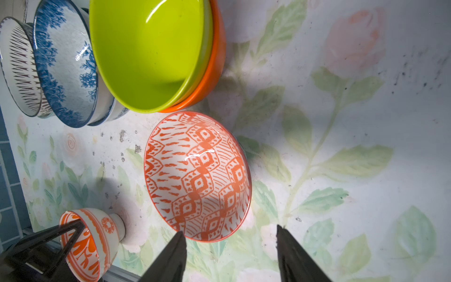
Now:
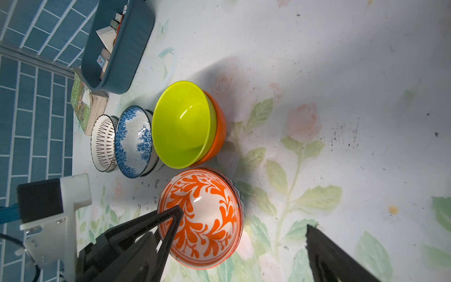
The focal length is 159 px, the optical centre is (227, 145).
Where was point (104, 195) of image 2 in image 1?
[54, 149]
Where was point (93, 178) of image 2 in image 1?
[33, 125]
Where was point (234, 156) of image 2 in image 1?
[233, 100]
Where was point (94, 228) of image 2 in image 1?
[50, 187]
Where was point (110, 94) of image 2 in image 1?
out of view
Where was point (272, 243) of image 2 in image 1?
[279, 213]
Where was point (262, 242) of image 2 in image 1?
[266, 212]
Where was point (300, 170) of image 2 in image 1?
[335, 122]
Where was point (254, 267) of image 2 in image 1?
[253, 237]
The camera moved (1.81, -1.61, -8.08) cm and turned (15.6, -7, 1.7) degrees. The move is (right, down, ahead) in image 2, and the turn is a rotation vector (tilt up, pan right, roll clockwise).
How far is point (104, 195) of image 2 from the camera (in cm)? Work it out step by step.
Match in image 1: (54, 149)
Lens distortion: small
With the camera's turn undone = (54, 149) rotated by (-15.6, 7, -1.7) degrees = (86, 195)
Parallax in x = 86 − 104 = -18 px
Pixels from centre = 86 − 227 = -141 px
Depth = (focal length × move right − pixels from centre × move ahead) ÷ parallax = (159 × 1.81 − (-141) × (-8.08)) ÷ (-18) = (287.79 − 1139.28) ÷ (-18) = -851.49 ÷ (-18) = 47.3 cm
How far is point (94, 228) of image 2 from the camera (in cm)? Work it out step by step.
Match in image 1: (50, 187)
Lens distortion: small, but non-square pixels can throw off triangulation
Depth by eye ≈ 48.4 cm
